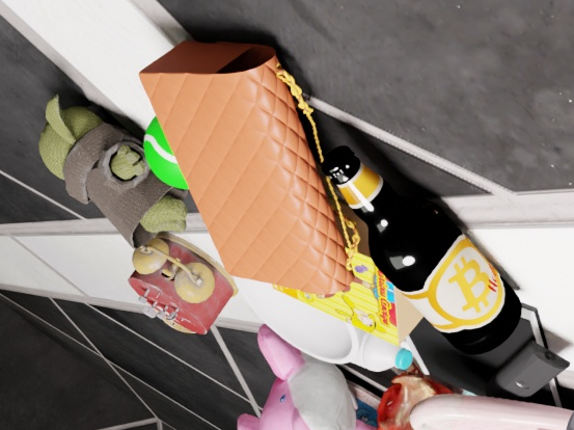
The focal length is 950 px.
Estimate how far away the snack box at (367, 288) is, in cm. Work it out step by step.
Edge pixels: (273, 287), (421, 317)
Actual size: about 12.0 cm
Size in pixels = sqrt((421 - 273)^2 + (317 - 287)^2) = 151 px
Distance from the camera = focal length * actual size / size in pixels = 950 * 12.0 / 151 = 75.5 cm
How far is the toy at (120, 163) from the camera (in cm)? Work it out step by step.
Edge pixels: (45, 112), (186, 227)
Actual size: about 16.6 cm
Size in pixels = sqrt((186 - 45)^2 + (227 - 112)^2) = 182 px
Distance from the camera = focal length * actual size / size in pixels = 950 * 16.6 / 182 = 86.6 cm
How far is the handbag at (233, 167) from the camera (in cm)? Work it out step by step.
Edge pixels: (203, 41), (303, 291)
Actual size: about 18.5 cm
Size in pixels = sqrt((303 - 203)^2 + (291 - 41)^2) = 269 px
Distance from the camera = focal length * actual size / size in pixels = 950 * 18.5 / 269 = 65.3 cm
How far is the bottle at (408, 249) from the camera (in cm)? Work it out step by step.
Edge pixels: (327, 150), (506, 340)
Actual size: about 17.7 cm
Size in pixels = sqrt((506 - 327)^2 + (340 - 150)^2) = 261 px
Distance from the camera = focal length * actual size / size in pixels = 950 * 17.7 / 261 = 64.4 cm
